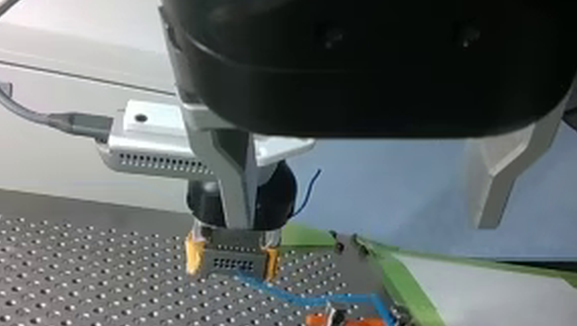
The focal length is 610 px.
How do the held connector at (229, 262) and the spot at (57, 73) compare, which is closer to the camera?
the held connector at (229, 262)
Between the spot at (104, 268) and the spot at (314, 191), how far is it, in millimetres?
352 mm
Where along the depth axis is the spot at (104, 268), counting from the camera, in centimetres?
52.8 cm
